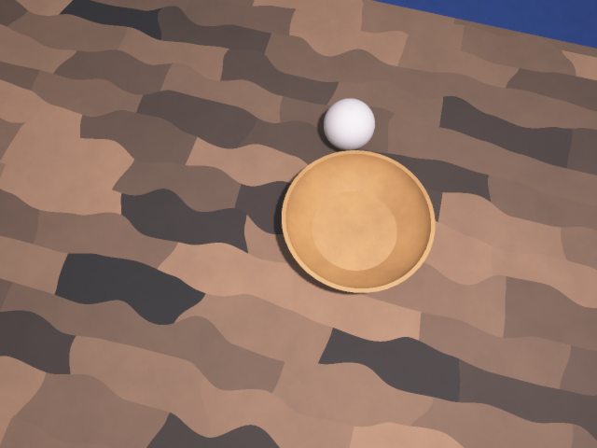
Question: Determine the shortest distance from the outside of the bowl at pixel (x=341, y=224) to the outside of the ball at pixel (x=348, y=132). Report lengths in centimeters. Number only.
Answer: 1.2

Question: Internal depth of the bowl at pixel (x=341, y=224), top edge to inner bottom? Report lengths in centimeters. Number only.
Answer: 3.3

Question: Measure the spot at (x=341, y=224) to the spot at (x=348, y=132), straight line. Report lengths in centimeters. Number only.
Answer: 9.8

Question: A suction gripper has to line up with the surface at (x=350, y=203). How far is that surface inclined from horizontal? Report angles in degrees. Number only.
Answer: 0

